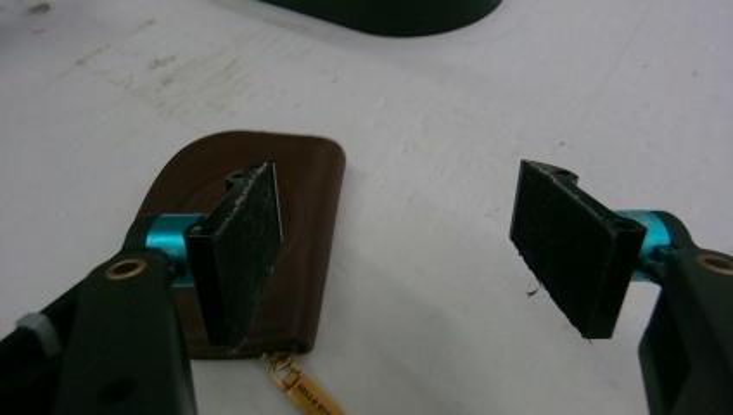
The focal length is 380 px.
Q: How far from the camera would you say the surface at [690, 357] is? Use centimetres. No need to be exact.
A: around 6 centimeters
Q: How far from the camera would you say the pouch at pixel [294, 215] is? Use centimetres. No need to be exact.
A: around 16 centimeters
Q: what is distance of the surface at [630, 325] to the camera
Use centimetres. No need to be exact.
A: around 14 centimeters
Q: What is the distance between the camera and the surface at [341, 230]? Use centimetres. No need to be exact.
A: around 18 centimeters
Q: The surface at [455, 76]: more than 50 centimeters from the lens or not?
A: no
